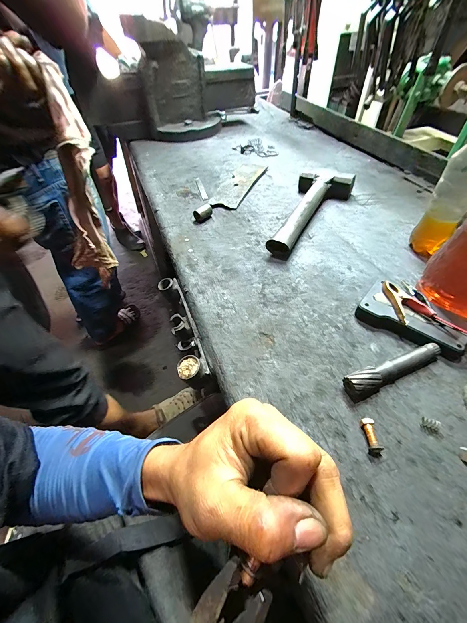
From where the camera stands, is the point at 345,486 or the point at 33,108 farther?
the point at 33,108

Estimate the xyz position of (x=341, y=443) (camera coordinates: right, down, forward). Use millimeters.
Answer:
(104, 127, 257)

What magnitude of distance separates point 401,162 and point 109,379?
1339 mm

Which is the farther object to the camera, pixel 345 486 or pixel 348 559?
pixel 345 486

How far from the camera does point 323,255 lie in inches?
17.47

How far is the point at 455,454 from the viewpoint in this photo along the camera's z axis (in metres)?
0.24

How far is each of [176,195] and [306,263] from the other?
1.254ft

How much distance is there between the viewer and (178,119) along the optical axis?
32.56 inches

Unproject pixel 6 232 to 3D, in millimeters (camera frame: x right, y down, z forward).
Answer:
(-247, -86, 291)

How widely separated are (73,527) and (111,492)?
0.708 ft

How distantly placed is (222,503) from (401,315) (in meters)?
0.29

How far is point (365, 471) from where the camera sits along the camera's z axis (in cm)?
24.1

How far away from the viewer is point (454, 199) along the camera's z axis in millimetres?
367

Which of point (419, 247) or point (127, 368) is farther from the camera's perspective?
point (127, 368)

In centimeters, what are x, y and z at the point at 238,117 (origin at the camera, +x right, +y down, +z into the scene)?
(2.0, -72.8, 100.6)

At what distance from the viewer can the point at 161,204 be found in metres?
0.59

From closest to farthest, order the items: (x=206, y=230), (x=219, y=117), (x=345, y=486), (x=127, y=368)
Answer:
(x=345, y=486), (x=206, y=230), (x=219, y=117), (x=127, y=368)

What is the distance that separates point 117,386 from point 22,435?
3.433ft

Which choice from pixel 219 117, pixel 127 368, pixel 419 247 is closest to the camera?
pixel 419 247

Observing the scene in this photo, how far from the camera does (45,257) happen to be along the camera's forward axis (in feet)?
6.43

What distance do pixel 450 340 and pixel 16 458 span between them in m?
0.46

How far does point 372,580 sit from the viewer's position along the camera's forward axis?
7.66 inches

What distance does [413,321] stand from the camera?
1.038 feet
